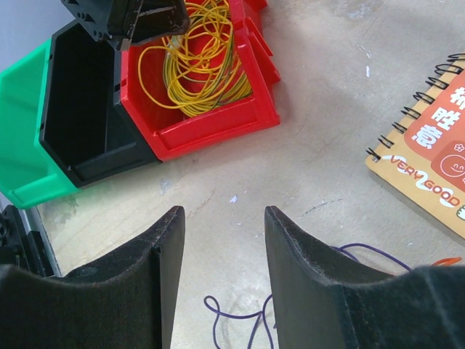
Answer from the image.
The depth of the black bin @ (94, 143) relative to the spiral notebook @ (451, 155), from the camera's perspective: farther.
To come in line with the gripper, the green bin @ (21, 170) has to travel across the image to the right.
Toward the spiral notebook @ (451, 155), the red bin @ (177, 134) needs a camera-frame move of 185 millimetres right, 25 millimetres down and 83 millimetres back.
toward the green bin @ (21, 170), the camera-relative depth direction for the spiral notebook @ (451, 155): farther
